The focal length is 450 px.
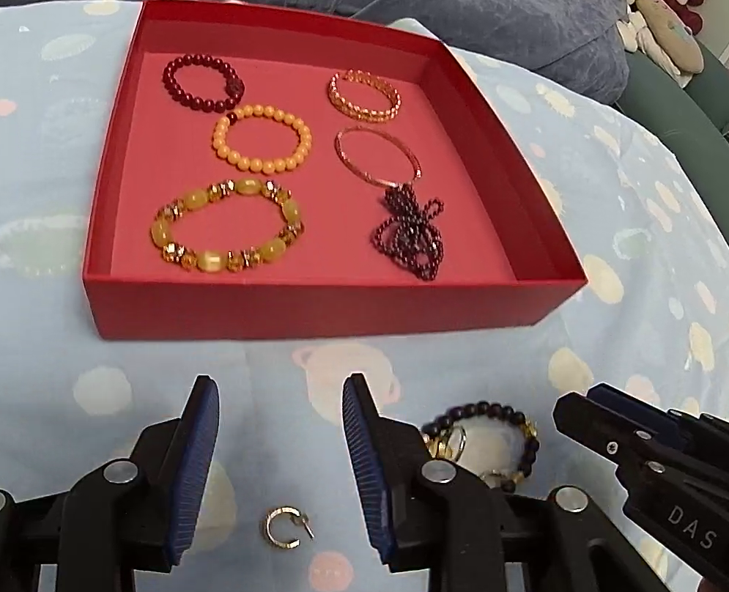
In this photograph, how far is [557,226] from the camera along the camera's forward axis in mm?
246

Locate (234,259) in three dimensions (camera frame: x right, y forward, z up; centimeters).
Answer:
(-6.1, 20.6, 1.7)

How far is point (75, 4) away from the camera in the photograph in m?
0.285

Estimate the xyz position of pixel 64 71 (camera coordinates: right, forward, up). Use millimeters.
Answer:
(-207, 238, 160)

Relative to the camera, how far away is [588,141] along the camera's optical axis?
458 millimetres

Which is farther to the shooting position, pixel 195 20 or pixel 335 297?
pixel 195 20

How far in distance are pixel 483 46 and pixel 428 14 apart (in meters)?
0.156

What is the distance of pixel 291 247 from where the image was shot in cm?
22.8

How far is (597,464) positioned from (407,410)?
5.24 inches

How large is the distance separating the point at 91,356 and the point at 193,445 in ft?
0.350

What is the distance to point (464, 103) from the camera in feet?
1.039

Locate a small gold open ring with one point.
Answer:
(287,527)

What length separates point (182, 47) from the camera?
0.279 meters

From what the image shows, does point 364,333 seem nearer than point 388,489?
No

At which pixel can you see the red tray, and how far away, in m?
[330, 310], 0.183 m

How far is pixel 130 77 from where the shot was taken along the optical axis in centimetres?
20.7

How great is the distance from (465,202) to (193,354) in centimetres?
20.6

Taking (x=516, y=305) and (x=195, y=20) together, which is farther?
(x=195, y=20)

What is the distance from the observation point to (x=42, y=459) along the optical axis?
0.133 metres
